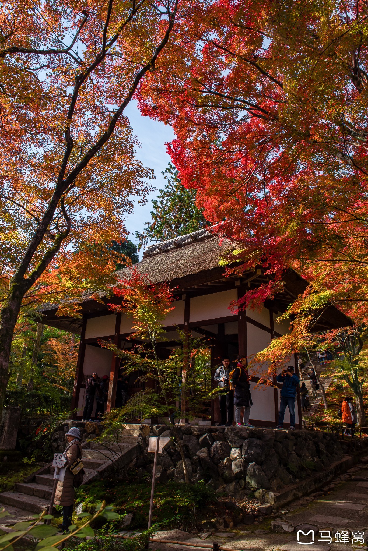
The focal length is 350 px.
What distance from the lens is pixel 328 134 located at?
199 inches

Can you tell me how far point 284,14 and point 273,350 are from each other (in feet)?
17.9

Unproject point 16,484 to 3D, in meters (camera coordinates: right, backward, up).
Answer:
(-3.39, -7.12, -4.25)

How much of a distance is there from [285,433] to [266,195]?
15.6 ft

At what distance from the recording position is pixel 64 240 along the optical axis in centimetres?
857

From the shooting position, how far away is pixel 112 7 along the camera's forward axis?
6.56m

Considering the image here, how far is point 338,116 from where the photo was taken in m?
5.08

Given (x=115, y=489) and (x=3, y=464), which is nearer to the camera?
(x=115, y=489)

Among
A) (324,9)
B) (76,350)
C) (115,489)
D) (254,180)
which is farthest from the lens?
(76,350)

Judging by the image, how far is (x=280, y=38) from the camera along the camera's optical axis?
527cm

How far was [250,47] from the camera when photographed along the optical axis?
621 centimetres

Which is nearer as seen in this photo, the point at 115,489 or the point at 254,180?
the point at 115,489

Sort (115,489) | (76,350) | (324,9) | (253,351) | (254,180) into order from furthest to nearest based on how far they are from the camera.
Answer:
(76,350), (253,351), (254,180), (115,489), (324,9)

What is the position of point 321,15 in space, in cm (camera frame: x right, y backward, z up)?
(193, -495, 367)

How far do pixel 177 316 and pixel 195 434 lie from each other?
3.56m

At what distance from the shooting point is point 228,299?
879cm

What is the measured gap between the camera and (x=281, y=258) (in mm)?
6133

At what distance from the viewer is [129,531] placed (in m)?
4.60

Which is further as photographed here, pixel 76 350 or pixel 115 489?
pixel 76 350

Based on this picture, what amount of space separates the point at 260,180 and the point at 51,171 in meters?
4.53

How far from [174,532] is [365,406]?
1463cm

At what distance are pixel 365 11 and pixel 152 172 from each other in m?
4.97

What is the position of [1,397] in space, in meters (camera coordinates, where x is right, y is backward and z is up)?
(-2.36, -4.54, -1.58)
